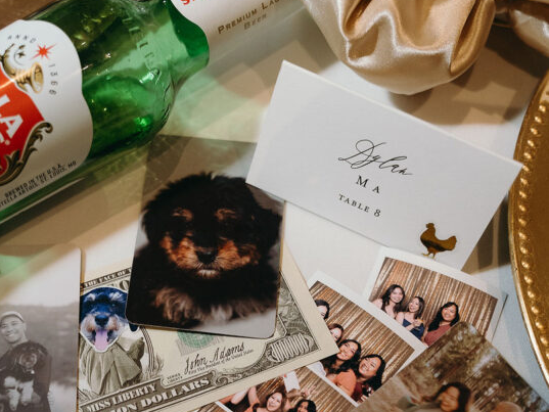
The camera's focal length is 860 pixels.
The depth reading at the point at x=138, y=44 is 314 millimeters.
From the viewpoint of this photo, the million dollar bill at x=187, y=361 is 314 millimeters away.
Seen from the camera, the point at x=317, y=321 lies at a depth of 320 millimeters.
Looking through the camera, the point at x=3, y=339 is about 313 millimeters away.
